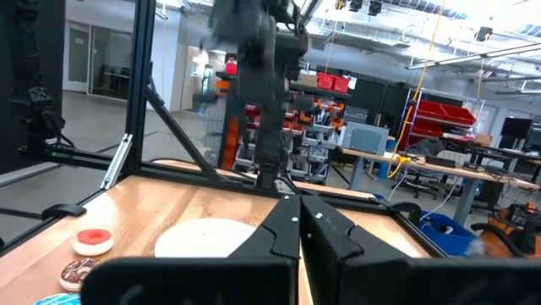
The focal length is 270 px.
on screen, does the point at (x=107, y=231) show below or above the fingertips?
below

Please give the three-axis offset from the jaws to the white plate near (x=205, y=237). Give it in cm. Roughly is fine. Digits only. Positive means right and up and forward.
(-12, -23, +28)

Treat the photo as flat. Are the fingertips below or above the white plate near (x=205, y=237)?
above

